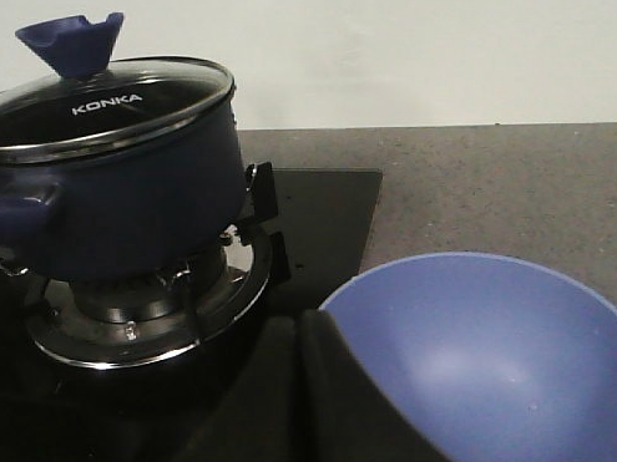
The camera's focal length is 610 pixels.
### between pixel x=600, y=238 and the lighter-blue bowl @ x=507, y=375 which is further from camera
pixel x=600, y=238

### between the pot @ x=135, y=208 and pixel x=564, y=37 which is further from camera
pixel x=564, y=37

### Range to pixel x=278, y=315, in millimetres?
around 413 mm

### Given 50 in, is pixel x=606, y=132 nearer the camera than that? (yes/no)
yes

